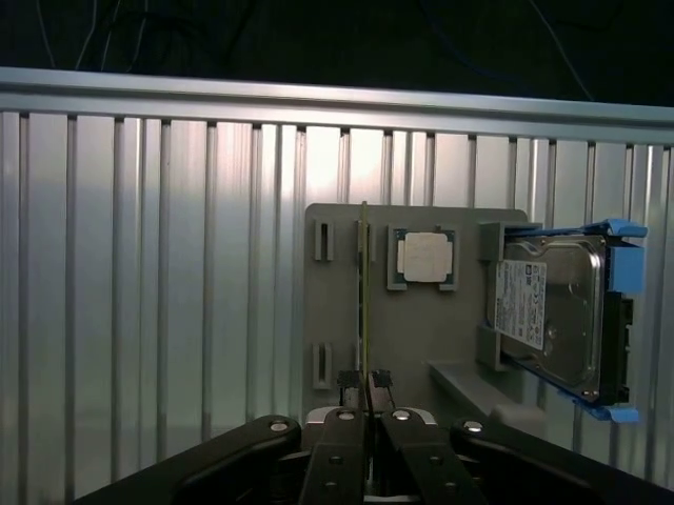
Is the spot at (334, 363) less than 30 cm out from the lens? No
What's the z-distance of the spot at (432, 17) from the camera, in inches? 48.8
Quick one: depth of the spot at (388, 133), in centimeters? 38.6
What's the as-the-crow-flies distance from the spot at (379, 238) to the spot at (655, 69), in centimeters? 146.1
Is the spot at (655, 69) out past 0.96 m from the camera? Yes
